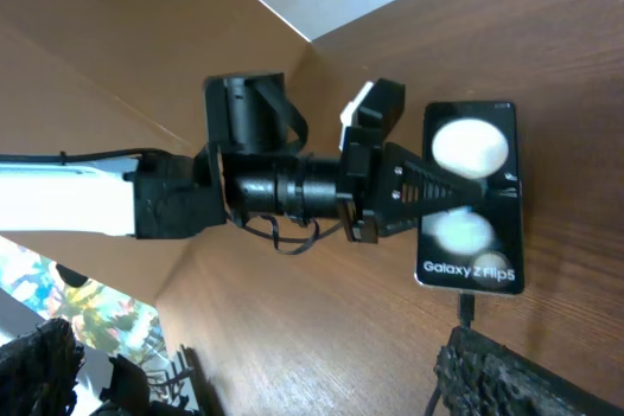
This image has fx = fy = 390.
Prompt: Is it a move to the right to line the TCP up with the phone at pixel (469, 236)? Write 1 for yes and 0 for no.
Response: 1

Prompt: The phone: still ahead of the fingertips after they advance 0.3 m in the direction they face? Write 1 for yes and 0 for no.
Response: 0

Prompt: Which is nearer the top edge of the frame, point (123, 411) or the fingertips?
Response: the fingertips

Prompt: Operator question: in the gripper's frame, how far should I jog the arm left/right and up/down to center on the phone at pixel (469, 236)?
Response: right by 0.151 m / down by 0.070 m

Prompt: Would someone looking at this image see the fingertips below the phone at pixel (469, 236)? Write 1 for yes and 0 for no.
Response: 1

